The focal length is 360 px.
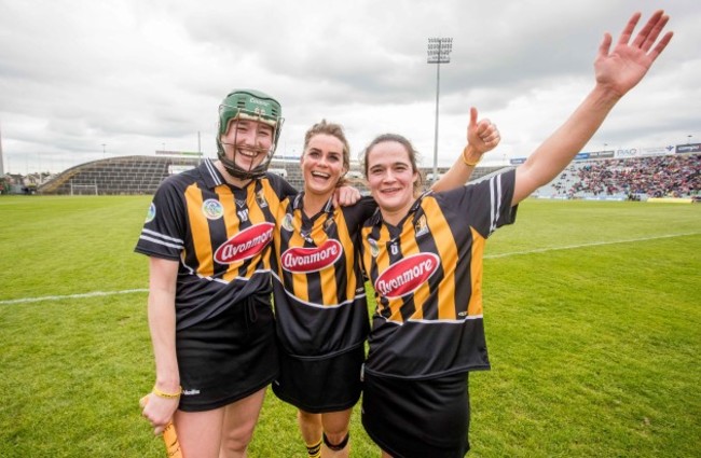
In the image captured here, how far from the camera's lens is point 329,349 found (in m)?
2.29

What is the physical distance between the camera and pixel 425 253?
2.05 meters

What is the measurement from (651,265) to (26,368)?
1228 cm

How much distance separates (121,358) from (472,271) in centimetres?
424

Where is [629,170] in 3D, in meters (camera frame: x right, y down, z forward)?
(52.19, -10.90, 66.69)

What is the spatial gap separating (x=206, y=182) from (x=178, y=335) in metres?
0.89

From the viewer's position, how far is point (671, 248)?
11.2 m

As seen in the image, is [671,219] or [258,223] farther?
[671,219]

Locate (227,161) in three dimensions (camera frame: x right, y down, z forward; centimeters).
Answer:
(-73, -40, 210)

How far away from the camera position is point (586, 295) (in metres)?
6.61

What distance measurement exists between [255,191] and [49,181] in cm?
8990

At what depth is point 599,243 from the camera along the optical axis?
12109mm

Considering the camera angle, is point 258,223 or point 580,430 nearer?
point 258,223

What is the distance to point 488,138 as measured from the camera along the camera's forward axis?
2.33 meters

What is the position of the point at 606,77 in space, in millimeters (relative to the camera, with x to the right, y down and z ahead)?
(1293, -767, 1798)

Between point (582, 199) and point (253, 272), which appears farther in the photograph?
point (582, 199)

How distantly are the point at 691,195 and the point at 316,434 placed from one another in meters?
66.3

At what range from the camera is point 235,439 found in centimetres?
232

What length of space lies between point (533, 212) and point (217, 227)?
26.6 m

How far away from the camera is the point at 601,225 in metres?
17.1

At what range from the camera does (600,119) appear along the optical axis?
72.6 inches

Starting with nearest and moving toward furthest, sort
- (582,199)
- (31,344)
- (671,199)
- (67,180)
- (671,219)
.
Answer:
(31,344) < (671,219) < (671,199) < (582,199) < (67,180)

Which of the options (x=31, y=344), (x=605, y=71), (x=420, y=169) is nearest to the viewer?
(x=605, y=71)
